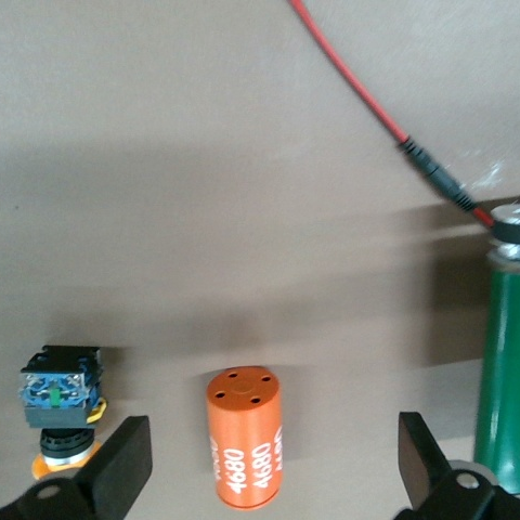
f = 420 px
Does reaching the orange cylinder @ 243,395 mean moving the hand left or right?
left

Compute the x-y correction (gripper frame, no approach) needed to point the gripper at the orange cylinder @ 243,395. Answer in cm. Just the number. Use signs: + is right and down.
-2.6, 2.4

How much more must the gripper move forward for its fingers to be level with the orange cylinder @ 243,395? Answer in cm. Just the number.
8.5

